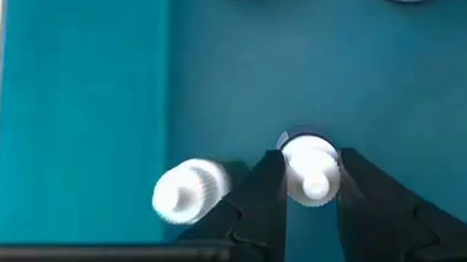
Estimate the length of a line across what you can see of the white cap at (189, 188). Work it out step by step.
True size: about 2.2 cm
Opposite edges: (161, 217), (216, 163)
Apparent size = sqrt((216 - 161)^2 + (217 - 163)^2) = 77 px
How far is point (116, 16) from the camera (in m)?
0.12
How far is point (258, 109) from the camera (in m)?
0.14
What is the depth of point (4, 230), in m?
0.09
